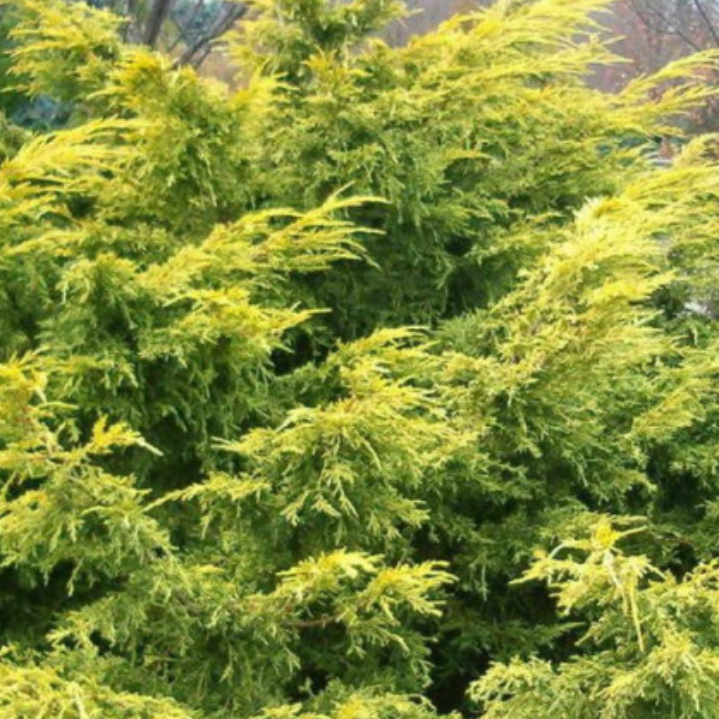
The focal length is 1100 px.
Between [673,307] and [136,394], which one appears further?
[673,307]

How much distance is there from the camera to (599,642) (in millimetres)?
2093

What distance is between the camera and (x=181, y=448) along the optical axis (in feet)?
9.13

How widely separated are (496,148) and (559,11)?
48 centimetres

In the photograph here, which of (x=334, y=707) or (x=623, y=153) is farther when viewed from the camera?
(x=623, y=153)

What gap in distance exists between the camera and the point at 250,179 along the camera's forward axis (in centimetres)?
330

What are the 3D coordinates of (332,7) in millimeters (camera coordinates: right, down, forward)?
(-83, -1140, 3662)

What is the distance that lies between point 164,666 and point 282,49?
2.18 m

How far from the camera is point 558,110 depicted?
3.71 m

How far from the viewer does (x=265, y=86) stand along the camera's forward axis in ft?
9.59

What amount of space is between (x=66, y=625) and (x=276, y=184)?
58.4 inches

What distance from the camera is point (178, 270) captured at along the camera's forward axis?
100 inches

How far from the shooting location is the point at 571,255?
244cm

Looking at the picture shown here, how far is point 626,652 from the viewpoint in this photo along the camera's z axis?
1957 millimetres

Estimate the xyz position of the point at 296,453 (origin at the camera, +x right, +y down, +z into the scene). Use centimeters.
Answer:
(-13, 19, 222)

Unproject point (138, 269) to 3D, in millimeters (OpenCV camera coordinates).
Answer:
(-559, -227, 2855)

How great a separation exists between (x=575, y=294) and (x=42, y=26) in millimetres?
2255

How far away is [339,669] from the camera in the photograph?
8.18 feet

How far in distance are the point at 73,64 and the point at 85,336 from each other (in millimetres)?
1565

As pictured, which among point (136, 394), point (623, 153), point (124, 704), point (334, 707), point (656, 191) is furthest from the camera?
point (623, 153)

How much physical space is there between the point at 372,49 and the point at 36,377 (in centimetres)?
194

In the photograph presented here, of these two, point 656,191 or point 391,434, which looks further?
point 656,191

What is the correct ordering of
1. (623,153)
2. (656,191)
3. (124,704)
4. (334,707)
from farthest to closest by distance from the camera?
(623,153)
(656,191)
(334,707)
(124,704)
